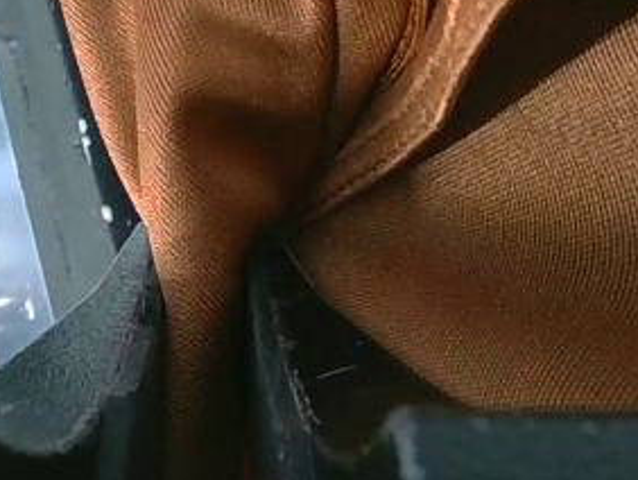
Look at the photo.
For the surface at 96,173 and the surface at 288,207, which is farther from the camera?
The surface at 96,173
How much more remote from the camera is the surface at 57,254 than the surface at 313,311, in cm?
23.5 cm
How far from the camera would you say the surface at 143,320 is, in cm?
10.0 cm
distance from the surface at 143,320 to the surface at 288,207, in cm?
3.2 cm
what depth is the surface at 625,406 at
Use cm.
10.5 cm
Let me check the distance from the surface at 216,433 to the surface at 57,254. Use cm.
24.4 cm
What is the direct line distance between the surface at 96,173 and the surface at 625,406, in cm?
20.6 cm
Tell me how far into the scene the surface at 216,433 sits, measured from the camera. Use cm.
11.3 cm
